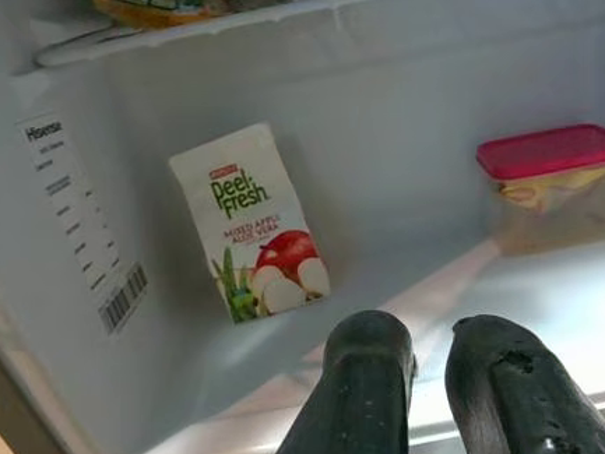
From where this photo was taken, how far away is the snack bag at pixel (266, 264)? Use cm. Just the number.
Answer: 38.7
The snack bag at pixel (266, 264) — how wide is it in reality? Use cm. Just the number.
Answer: 7.1
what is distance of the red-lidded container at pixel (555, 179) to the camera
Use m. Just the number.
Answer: 0.390
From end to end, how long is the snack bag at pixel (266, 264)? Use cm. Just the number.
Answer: 12.3
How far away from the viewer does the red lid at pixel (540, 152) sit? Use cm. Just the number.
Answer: 40.7
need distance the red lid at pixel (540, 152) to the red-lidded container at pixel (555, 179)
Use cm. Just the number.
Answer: 2.9
